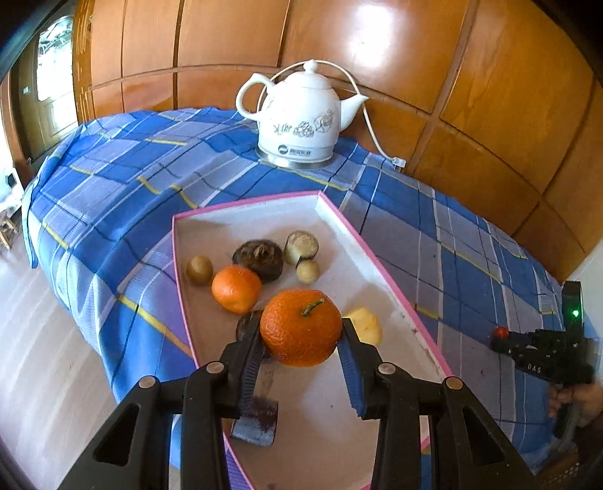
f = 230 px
**Question:** how wide would u say the large orange is
Answer in centimetres. Round it. Leave out the unit.
**Answer:** 4

**Question:** Given the pink-rimmed tray and the large orange, return the one farther from the camera.
**Answer:** pink-rimmed tray

**Question:** What's the range from the camera to the white ceramic kettle in centimetres? Round it. Leave out the unit.
**Answer:** 32

